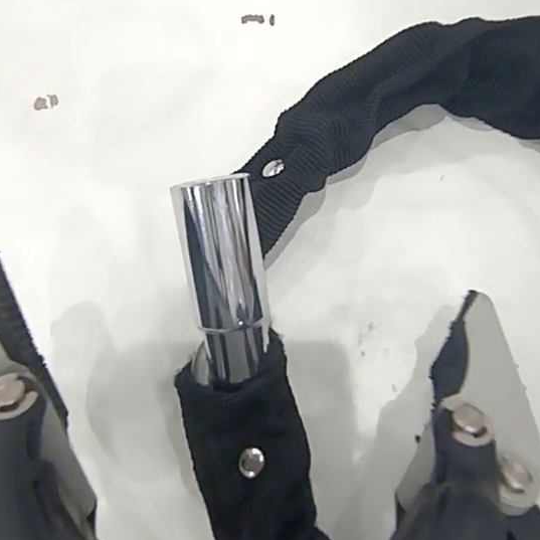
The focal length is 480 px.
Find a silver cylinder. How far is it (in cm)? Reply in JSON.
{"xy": [213, 210], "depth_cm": 10.6}
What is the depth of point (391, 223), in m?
0.14
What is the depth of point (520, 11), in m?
0.15
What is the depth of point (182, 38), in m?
0.17
